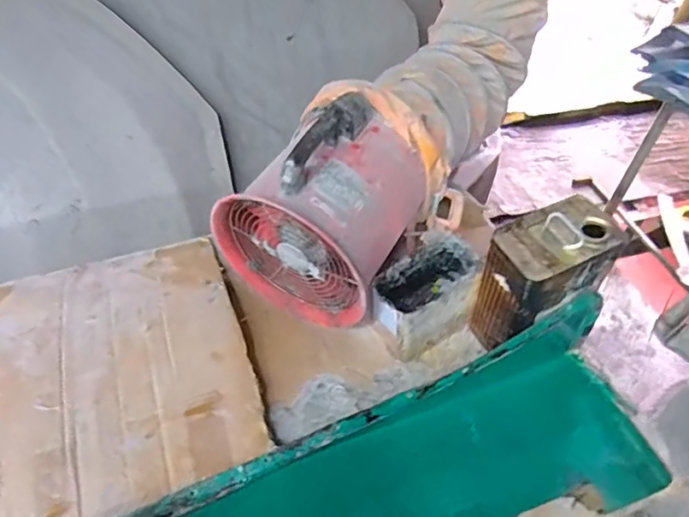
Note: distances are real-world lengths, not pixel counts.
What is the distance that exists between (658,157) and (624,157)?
156mm

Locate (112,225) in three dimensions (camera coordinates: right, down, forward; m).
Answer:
(-0.686, -0.097, 1.528)

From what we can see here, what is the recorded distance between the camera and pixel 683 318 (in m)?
1.350

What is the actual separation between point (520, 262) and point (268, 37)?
121.6 cm

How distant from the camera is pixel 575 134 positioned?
8.416 feet

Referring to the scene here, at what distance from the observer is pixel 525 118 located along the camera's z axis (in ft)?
8.298

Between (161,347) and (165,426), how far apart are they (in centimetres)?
13.6

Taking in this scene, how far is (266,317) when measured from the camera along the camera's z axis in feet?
3.108

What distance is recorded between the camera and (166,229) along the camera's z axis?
5.115 ft

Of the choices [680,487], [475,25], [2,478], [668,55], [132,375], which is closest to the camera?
[2,478]

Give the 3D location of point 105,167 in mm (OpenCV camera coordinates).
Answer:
(-692, -264, 1497)

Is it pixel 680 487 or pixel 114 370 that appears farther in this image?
pixel 680 487

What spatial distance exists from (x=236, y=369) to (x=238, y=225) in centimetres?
23.0

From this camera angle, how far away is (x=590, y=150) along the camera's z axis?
8.221ft

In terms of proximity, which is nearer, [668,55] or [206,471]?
[206,471]

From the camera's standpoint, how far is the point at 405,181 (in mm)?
833

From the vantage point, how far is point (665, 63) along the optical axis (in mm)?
1576

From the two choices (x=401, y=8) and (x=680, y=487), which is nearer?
(x=680, y=487)

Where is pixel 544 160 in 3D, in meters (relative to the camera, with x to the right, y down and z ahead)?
(0.949, -0.465, 2.457)

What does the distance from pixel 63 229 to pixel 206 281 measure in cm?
80.5

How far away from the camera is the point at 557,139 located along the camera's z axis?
2533 millimetres

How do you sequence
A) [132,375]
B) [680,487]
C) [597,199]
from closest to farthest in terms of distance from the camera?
[132,375]
[680,487]
[597,199]

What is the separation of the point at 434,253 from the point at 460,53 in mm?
483
